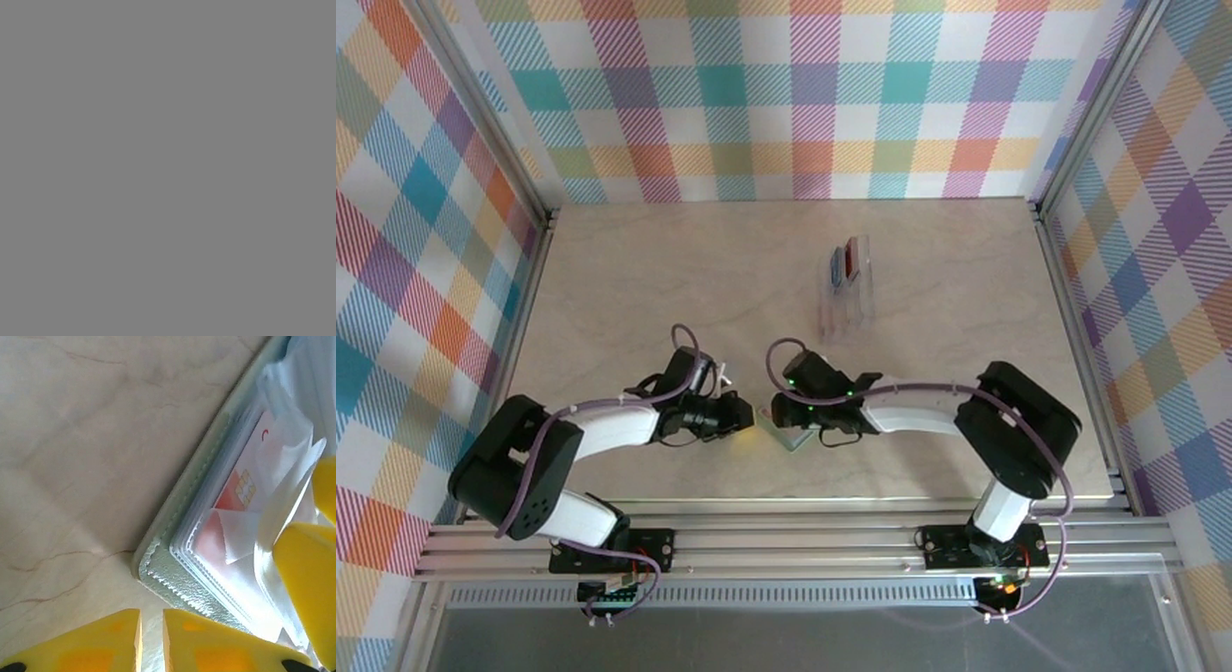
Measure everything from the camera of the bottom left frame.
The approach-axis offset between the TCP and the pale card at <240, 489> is 3cm.
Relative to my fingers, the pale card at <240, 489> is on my right.
